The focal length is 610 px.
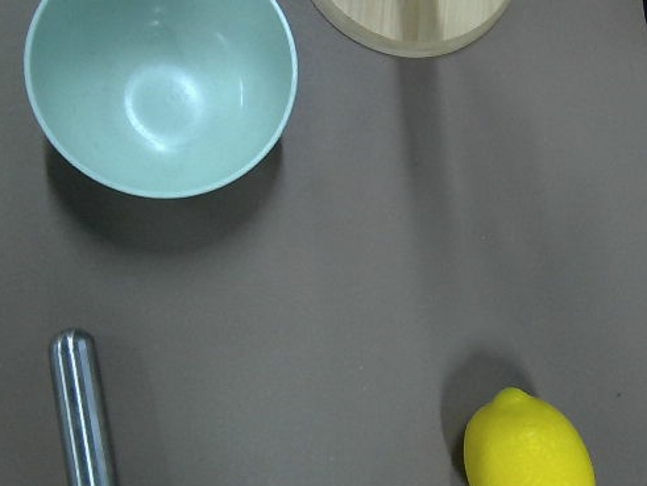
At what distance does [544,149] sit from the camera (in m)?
0.396

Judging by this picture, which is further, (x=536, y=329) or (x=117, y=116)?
(x=536, y=329)

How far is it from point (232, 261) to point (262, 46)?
0.122 meters

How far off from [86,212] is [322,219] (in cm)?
13.7

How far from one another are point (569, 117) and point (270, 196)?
20.1 cm

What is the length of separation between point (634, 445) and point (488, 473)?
0.126 meters

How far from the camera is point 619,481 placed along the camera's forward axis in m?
0.385

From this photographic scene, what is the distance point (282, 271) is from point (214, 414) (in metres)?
0.090

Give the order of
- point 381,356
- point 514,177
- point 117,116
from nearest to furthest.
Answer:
point 117,116
point 381,356
point 514,177

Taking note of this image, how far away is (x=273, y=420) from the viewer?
0.350 metres

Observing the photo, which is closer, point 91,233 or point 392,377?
point 91,233

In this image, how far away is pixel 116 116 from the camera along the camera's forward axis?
0.340 metres

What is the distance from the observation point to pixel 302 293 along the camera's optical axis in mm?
360

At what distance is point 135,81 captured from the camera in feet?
1.135

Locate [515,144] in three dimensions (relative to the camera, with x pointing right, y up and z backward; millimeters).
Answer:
(122, 63, -393)

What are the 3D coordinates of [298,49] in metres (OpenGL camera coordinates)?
(-0.015, 0.119, -0.373)

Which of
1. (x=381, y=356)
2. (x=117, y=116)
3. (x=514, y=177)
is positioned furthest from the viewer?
(x=514, y=177)

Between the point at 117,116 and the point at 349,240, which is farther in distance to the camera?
the point at 349,240

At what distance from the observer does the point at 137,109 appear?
346 mm

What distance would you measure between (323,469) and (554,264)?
19.0 centimetres

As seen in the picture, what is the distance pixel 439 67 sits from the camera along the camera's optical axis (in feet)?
1.275

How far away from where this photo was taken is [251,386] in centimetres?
34.9

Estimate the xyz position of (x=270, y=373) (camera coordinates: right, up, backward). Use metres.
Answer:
(-0.031, -0.076, -0.352)
